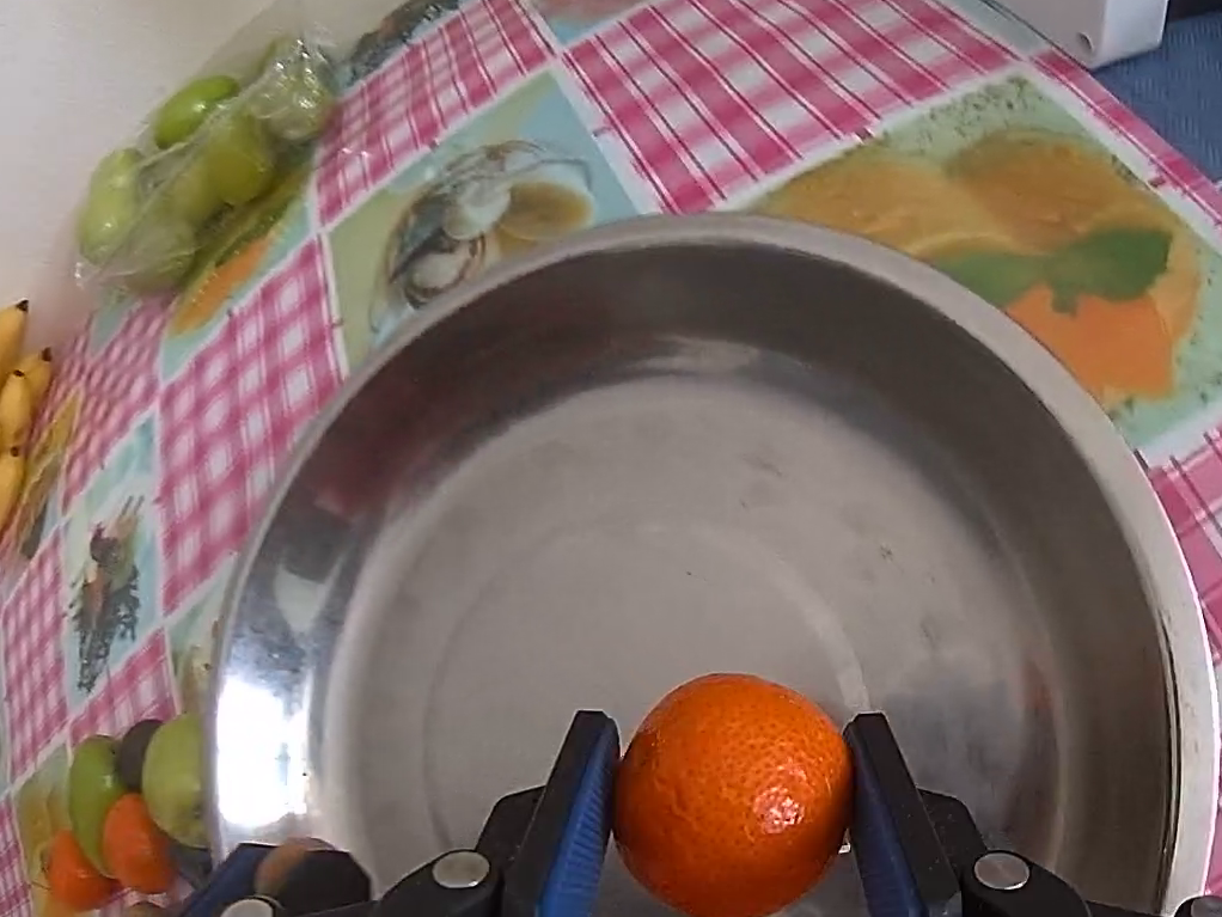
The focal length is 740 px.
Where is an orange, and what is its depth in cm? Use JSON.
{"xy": [738, 777], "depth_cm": 10.0}
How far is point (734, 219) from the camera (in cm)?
15.2
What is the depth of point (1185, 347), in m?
0.142
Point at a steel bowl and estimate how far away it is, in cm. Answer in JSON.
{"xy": [658, 453], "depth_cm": 17.7}
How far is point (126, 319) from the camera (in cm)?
34.7
